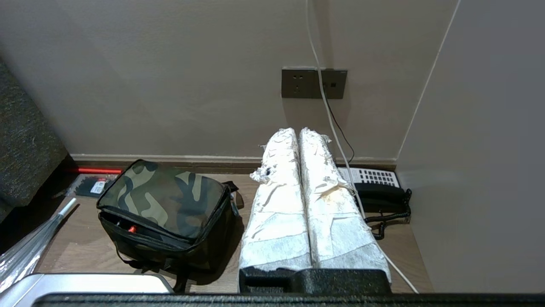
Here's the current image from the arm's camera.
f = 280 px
Q: If you stretched a string from the spot at pixel (71, 265) straight to the spot at pixel (357, 68), how long would it be? (Unit: cm) Answer in a sentence.
A: The distance is about 96.6 centimetres.
Q: Compare the spot at pixel (381, 146) with the spot at pixel (293, 58): which one is closer to the camera? Tell me briefly.
A: the spot at pixel (293, 58)
Q: Determine the distance from the spot at pixel (469, 179) to the spot at pixel (293, 58). (Unit: cm) Tell me briefly.
A: Looks like 49.7 centimetres.
Q: Who's closer to the camera, the spot at pixel (469, 179) or the spot at pixel (71, 265)? Tell me briefly.
A: Closer: the spot at pixel (469, 179)
Q: How far does the spot at pixel (311, 111) lie from the point of view of this shot? (Unit: cm) Tell me briefly.
A: 83.4 centimetres or so.
